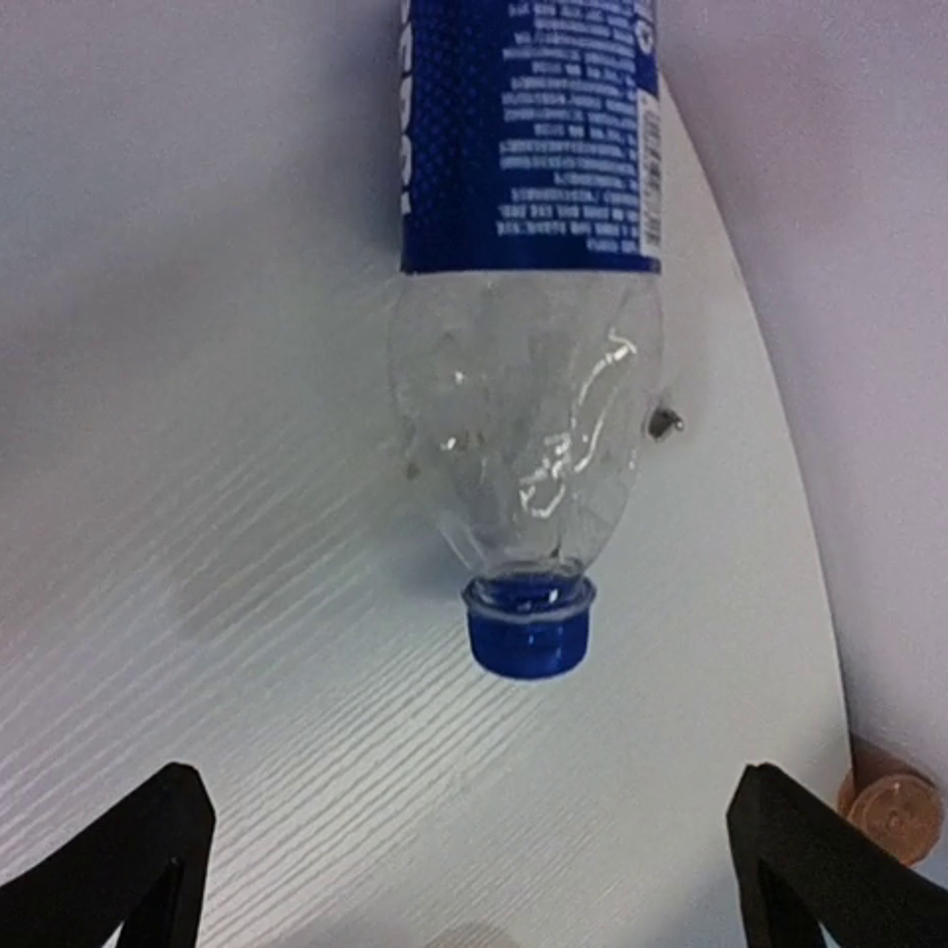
Should the gripper move to the right or to the left in order to line up with the blue cap at (526, 617)? right
Would the bottle need to travel left to come in line with the gripper, which stays still? Yep.
With respect to the picture, does the blue cap at (526, 617) head down or up to reach the bottle? up
